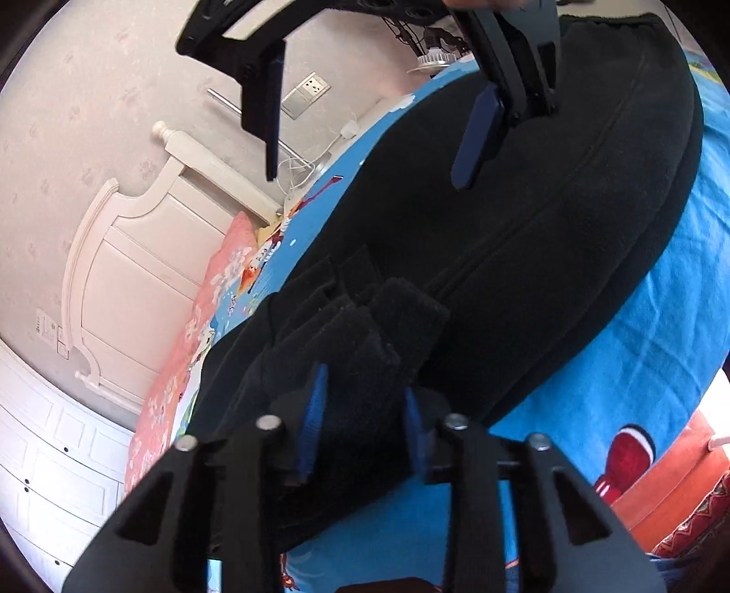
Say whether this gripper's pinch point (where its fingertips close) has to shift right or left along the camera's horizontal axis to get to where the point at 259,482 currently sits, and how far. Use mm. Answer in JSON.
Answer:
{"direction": "left", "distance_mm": 23}

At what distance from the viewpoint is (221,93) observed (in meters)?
0.663

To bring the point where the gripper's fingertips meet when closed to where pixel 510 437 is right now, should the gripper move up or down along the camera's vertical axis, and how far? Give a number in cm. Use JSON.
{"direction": "down", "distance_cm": 2.8}

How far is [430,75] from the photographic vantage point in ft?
2.040

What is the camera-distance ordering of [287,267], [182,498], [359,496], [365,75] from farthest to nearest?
[365,75] > [287,267] > [359,496] > [182,498]

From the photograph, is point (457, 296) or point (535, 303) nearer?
point (535, 303)

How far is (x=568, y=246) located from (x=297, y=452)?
0.400 feet

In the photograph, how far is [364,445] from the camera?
10.2 cm

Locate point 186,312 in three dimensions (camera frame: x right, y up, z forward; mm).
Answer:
(-751, -49, 1024)

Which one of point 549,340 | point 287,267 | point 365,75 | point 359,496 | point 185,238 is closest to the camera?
point 549,340

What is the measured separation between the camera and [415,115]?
226 mm

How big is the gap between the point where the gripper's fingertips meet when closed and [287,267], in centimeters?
29.3

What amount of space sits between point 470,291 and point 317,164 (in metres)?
0.791

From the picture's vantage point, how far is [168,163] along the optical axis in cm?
69.7

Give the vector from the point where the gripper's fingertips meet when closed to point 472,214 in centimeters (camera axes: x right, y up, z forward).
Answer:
(6.6, 8.7, 2.5)

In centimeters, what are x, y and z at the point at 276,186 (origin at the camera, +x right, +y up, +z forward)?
(-31.3, 40.9, 91.3)

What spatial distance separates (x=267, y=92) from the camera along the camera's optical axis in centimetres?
8.1

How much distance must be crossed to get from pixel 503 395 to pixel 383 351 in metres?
0.053

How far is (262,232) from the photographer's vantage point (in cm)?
84.0

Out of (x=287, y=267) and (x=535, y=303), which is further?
(x=287, y=267)

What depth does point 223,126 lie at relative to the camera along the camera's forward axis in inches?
29.04

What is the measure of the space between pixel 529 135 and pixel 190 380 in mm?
747

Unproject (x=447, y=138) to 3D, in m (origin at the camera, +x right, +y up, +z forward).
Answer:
(0.068, 0.133, 0.195)

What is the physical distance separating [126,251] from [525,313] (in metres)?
1.234

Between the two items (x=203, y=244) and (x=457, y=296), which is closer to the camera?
(x=457, y=296)

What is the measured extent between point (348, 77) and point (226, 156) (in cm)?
51.1

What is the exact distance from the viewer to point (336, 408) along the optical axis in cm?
10.4
